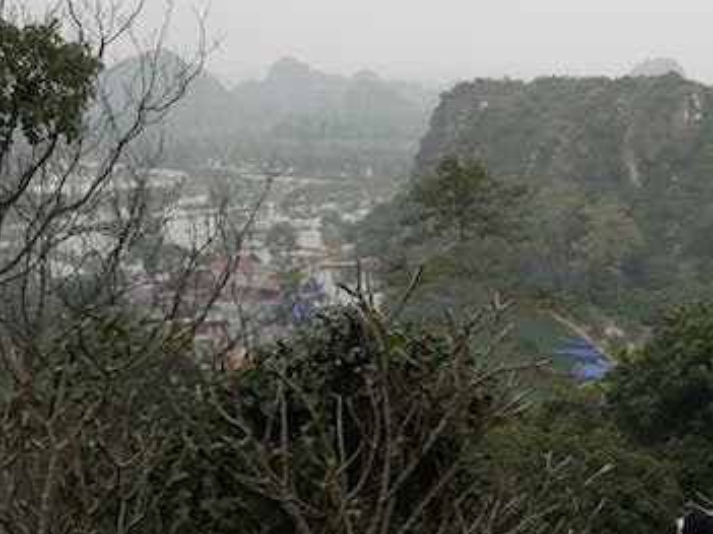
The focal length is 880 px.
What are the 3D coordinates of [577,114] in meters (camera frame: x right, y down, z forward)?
(16.05, -11.02, 61.41)

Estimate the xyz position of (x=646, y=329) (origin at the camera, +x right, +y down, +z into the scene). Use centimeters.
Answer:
(1281, 278, 3724)

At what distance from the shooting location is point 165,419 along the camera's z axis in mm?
4684

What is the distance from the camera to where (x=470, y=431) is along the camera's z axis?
344cm

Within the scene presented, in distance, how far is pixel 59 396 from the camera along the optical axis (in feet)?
9.13

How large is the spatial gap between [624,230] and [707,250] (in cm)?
693

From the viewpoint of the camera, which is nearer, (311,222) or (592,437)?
(592,437)

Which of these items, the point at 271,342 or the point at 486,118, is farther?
the point at 486,118

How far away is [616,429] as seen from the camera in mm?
12757

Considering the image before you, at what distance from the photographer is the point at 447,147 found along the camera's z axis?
2683 inches

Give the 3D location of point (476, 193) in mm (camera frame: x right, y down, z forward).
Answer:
(2175, -1308, 15491)

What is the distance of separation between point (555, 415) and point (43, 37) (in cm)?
1178

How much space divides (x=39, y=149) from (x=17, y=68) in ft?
1.95

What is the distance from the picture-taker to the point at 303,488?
4.36 m

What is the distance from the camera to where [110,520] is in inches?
160

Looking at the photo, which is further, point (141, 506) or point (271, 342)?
point (271, 342)

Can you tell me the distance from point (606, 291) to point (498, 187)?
29.2 m

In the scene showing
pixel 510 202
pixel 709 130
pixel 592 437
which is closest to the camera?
pixel 592 437

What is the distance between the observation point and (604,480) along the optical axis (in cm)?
974

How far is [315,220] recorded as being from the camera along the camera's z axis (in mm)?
71053

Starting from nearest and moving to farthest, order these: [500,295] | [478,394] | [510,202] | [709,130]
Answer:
[500,295] < [478,394] < [510,202] < [709,130]

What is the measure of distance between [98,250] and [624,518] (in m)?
6.21

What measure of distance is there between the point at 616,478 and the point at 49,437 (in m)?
8.44
